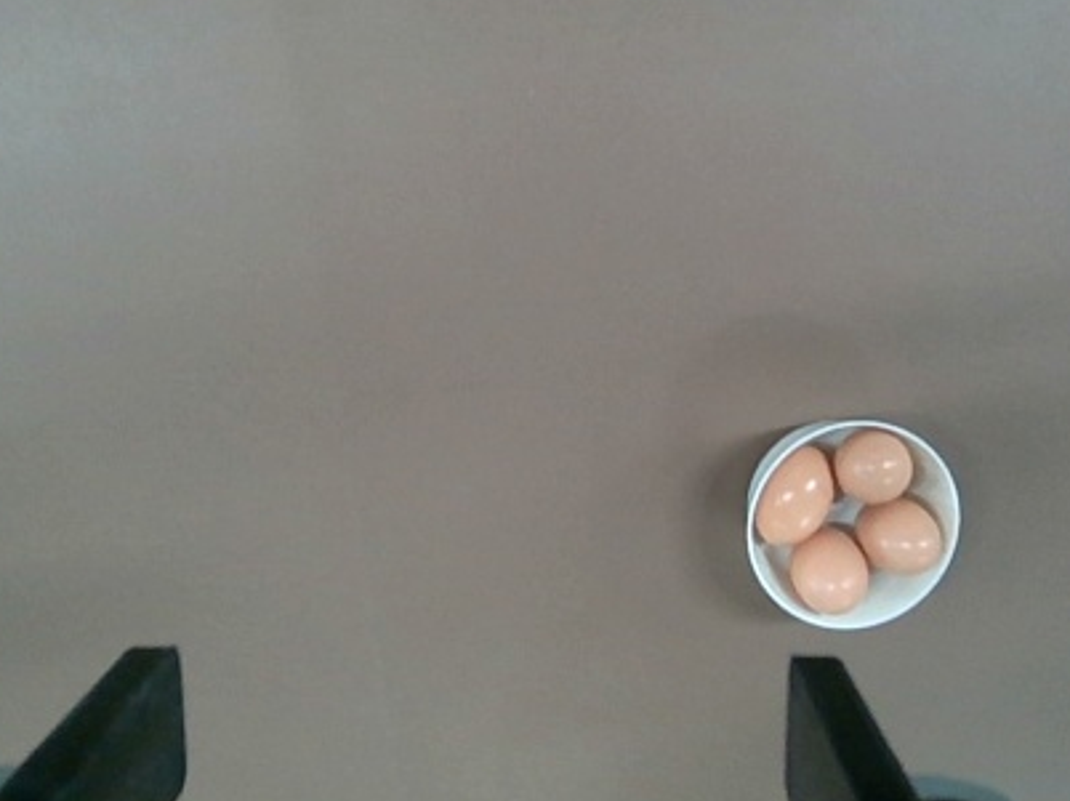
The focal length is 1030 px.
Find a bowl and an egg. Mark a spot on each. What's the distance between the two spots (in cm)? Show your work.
Bowl: at (895, 592), depth ~ 57.3 cm
Egg: at (797, 498), depth ~ 55.6 cm
Offset in the image plane ~ 8.1 cm
Depth offset = 57.3 - 55.6 = 1.7 cm
Total distance = sqrt(offset in the image plane**2 + depth offset**2) = sqrt(8.1**2 + 1.7**2) = 8.3 cm
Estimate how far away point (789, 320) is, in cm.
58.6
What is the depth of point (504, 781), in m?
0.617
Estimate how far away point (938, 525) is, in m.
0.572
